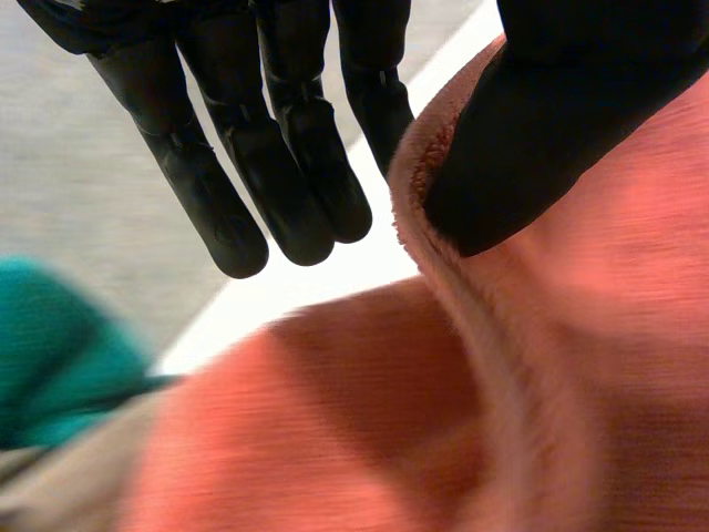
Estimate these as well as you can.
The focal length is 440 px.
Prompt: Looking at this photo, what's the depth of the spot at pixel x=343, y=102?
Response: It's about 637mm away.

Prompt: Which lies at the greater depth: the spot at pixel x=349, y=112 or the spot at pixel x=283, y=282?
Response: It would be the spot at pixel x=349, y=112.

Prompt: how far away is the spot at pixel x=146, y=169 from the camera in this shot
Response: Its depth is about 528mm.

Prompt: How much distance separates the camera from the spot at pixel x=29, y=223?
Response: It's about 480mm away.

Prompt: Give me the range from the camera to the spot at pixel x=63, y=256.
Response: Estimated at 496mm.

